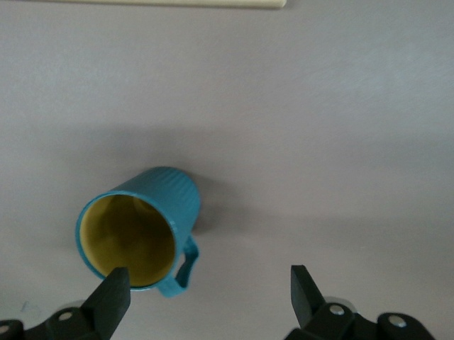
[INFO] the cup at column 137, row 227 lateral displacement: left: 7.9 cm
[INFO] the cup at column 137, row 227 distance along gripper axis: 11.0 cm
